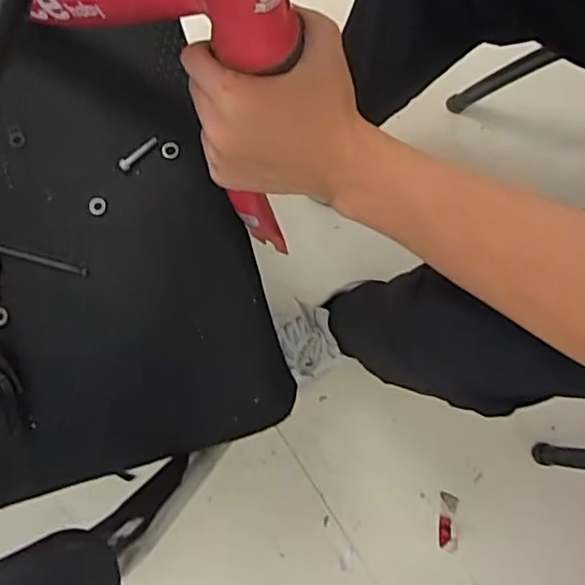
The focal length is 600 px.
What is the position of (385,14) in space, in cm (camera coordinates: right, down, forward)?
(8.7, -26.7, 54.7)

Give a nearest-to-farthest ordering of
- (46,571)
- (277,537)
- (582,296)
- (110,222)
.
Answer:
(46,571)
(582,296)
(110,222)
(277,537)

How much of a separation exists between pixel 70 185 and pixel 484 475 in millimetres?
711

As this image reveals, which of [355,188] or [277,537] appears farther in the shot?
[277,537]

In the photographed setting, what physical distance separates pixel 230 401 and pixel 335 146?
19.8 cm

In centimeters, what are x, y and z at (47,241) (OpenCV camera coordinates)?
(-17.9, -3.8, 41.9)

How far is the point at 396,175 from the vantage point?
1.096ft

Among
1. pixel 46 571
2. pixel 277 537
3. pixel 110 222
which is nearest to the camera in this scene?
pixel 46 571

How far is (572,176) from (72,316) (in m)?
0.809

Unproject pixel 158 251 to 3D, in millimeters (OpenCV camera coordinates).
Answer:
(-98, -33, 428)

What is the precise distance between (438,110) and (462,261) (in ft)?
2.164

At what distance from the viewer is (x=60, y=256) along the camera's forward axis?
420 mm

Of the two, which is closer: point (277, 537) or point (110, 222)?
point (110, 222)

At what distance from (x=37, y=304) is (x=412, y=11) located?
0.414 metres

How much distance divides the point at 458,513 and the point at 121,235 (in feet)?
2.219

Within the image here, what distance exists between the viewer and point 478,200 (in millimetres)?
336

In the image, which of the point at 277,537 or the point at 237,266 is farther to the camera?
the point at 277,537

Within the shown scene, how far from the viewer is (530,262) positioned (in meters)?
0.330

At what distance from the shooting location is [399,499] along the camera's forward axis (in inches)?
35.54

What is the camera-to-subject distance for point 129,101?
429 millimetres

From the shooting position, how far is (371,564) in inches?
35.05

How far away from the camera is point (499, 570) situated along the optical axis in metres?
0.914

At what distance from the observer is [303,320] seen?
0.795 metres
